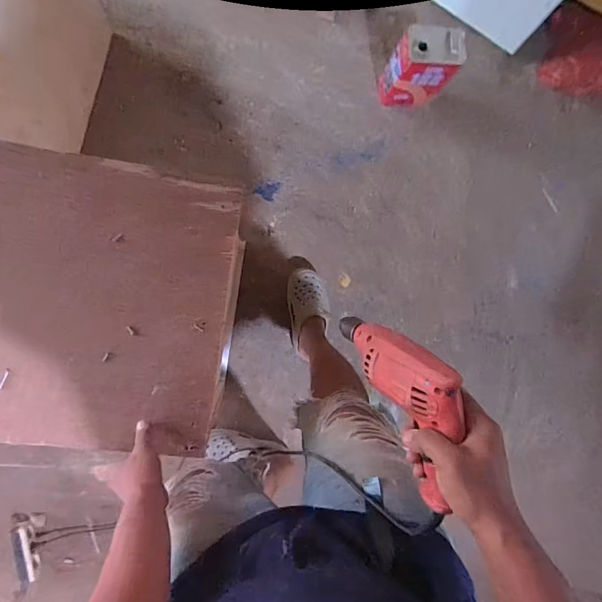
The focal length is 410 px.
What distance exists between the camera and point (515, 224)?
1.47 meters

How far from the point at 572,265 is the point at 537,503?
42.93 inches

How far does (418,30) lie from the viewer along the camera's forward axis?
3.915 ft

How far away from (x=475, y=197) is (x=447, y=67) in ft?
1.51

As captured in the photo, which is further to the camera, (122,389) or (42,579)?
(42,579)

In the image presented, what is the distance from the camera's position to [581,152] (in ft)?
4.91

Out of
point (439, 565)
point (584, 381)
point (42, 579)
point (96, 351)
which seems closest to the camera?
point (439, 565)

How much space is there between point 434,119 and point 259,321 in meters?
0.95

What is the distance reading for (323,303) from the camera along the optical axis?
127.1cm

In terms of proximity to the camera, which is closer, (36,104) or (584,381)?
(36,104)

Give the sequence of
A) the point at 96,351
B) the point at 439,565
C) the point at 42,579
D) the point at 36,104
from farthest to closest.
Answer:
the point at 42,579 > the point at 36,104 > the point at 96,351 > the point at 439,565

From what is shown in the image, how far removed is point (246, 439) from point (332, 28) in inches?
54.38

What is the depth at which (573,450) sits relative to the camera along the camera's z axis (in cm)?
169.7

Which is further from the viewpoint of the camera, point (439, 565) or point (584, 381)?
point (584, 381)

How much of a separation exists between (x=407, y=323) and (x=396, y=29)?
1.02 m

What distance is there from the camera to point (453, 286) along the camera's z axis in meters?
1.41

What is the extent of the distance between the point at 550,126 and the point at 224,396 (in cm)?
155.5

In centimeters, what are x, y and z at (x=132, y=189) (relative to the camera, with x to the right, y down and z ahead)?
(-28.4, -18.8, 68.3)

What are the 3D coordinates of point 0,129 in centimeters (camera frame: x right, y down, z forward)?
(-64.8, -37.1, 87.5)

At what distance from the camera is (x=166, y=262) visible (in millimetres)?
688

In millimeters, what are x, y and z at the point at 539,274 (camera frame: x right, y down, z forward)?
(860, -97, 1463)

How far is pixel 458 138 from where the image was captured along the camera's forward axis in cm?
151.3

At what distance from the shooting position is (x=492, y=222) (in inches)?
57.44
